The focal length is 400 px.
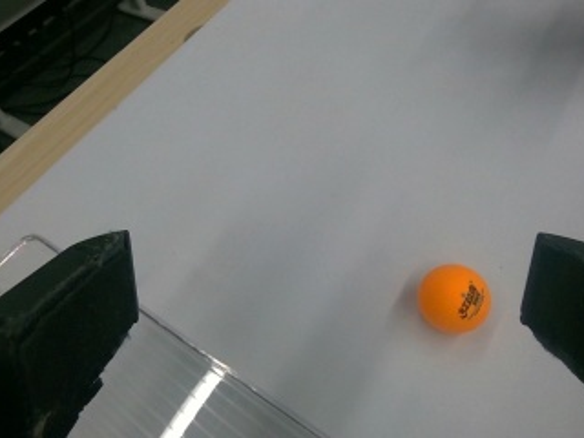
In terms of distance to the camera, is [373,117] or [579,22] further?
[579,22]

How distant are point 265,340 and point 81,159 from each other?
0.25 meters

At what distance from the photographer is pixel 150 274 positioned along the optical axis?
0.29m

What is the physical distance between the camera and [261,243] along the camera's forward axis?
296 millimetres

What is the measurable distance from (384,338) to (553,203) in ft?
0.52

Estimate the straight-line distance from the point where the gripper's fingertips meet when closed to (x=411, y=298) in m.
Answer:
0.17

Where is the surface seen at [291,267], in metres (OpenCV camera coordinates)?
(-0.001, 0.034, 0.283)

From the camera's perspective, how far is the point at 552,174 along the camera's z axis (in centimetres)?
29.3

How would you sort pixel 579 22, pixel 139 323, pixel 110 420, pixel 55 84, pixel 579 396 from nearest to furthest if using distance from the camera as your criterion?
pixel 579 396 < pixel 110 420 < pixel 139 323 < pixel 579 22 < pixel 55 84

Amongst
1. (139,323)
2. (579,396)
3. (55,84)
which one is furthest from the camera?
(55,84)

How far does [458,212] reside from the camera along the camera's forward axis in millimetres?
287

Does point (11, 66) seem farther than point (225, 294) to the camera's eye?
Yes

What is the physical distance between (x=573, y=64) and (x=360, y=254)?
0.876 ft

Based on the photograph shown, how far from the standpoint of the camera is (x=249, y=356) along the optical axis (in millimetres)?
254

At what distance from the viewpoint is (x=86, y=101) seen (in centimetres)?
45.0

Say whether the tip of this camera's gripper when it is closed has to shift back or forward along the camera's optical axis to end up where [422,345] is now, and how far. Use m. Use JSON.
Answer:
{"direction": "forward", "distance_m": 0.129}

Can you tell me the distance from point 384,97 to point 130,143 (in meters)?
0.24

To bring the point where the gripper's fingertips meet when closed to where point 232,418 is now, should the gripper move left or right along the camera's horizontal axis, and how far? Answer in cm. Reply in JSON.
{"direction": "left", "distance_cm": 4.5}

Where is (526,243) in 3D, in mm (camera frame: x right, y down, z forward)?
(160, 17, 268)

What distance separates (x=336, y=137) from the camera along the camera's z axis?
1.119 feet

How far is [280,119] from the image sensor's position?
0.36m

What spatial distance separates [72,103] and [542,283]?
50.2cm

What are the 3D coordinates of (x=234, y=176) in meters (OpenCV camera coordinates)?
(-0.048, -0.036, 0.334)

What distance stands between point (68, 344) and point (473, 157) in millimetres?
314

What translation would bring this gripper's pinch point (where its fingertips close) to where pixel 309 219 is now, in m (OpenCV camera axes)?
(0.003, -0.007, 0.188)

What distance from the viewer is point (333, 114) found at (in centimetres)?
35.6

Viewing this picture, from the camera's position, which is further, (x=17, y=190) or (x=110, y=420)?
(x=17, y=190)
